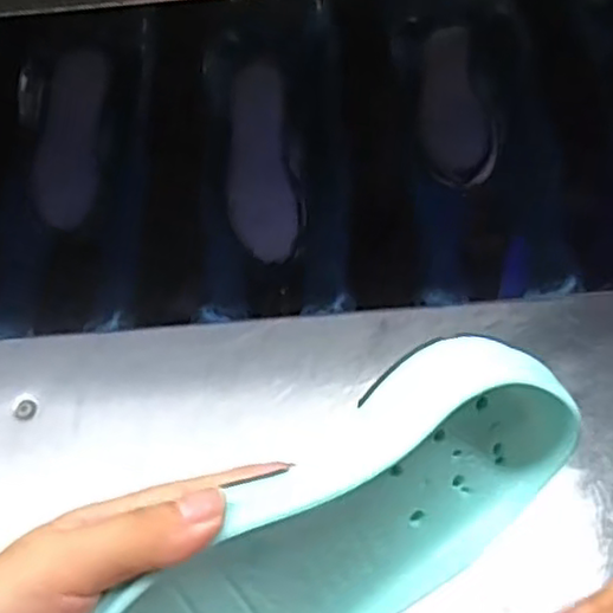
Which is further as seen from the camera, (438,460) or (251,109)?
(251,109)

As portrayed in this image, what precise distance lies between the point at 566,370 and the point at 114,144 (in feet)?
1.516

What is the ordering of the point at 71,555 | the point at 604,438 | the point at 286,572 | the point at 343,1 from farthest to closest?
the point at 343,1, the point at 604,438, the point at 286,572, the point at 71,555

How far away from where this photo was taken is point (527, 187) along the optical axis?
76.3cm

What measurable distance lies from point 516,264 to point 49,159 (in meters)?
0.452

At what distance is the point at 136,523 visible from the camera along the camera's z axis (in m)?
0.232

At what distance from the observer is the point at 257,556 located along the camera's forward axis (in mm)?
264

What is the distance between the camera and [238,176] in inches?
28.29

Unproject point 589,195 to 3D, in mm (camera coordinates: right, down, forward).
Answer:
(256, -100, 730)

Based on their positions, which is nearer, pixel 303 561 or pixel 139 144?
pixel 303 561

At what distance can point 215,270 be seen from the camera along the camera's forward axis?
710 millimetres

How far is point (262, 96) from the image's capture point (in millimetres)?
723

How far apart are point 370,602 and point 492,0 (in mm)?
713

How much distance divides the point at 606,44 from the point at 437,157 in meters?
0.211

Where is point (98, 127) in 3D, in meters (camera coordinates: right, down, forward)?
(-0.197, -0.170, 0.757)

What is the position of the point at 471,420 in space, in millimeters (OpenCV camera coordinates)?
(60, 41, 291)

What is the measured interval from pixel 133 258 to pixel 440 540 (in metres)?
0.485

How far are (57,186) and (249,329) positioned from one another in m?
0.254

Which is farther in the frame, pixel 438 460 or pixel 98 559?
pixel 438 460

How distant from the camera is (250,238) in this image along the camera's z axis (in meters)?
0.706

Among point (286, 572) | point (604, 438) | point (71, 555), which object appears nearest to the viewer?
point (71, 555)

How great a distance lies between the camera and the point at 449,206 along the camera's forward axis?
725 millimetres

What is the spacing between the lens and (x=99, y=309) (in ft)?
2.295
